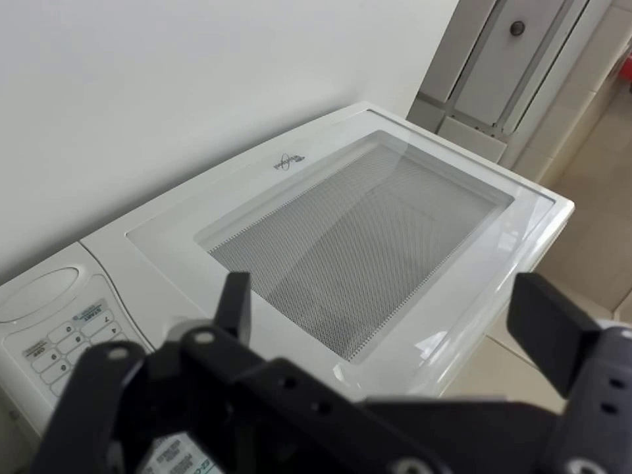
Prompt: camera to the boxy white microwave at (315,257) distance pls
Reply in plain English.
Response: The boxy white microwave at (315,257) sits about 44.3 cm away.

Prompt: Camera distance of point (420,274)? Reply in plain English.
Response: It's 43.8 cm away.

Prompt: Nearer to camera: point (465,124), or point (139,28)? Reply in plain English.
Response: Point (139,28) is in front.

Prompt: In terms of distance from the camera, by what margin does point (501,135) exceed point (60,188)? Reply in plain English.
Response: by 110.4 cm

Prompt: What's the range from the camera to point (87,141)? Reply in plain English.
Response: The depth is 36.2 cm.

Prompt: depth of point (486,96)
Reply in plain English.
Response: I'd estimate 142.8 cm.

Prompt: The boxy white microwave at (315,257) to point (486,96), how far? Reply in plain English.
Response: approx 117.9 cm

